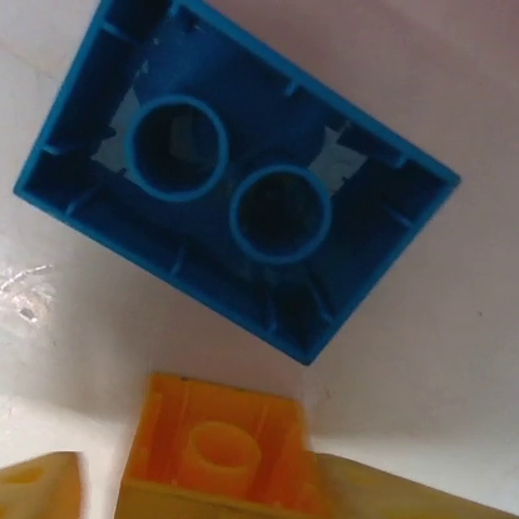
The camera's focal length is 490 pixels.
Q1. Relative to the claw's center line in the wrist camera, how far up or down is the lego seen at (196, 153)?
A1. 6 centimetres up

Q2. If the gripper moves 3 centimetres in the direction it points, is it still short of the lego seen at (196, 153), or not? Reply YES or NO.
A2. NO

